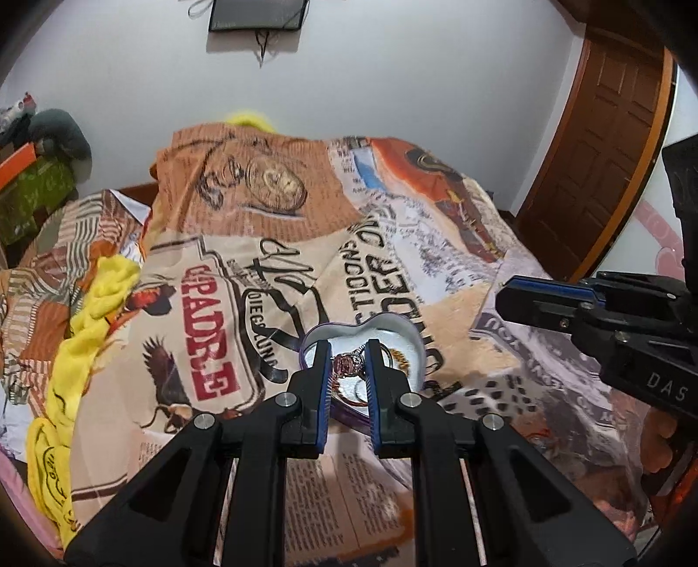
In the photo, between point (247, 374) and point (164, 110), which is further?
point (164, 110)

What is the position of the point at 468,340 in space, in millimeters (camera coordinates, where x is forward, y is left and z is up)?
(228, -110, -55)

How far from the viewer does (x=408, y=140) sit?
134.2 cm

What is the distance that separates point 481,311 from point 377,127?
4.280 ft

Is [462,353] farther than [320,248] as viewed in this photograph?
No

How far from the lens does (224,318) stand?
21.6cm

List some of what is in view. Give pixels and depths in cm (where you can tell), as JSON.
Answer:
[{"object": "bedspread", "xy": [279, 209], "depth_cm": 45.0}, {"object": "ring", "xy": [346, 364]}]

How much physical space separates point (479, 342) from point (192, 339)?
250 millimetres

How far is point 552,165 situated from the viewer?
145.4 centimetres

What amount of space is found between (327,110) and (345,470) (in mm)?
1364

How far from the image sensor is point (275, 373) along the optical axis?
0.206 m

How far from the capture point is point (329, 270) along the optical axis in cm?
28.0

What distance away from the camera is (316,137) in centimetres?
120.8

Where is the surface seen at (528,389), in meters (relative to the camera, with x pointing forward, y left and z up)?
(0.184, -0.159, -0.096)

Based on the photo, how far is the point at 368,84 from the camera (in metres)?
1.055

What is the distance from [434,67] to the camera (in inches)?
40.43

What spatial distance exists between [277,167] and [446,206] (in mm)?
369

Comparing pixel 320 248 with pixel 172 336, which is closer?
pixel 172 336
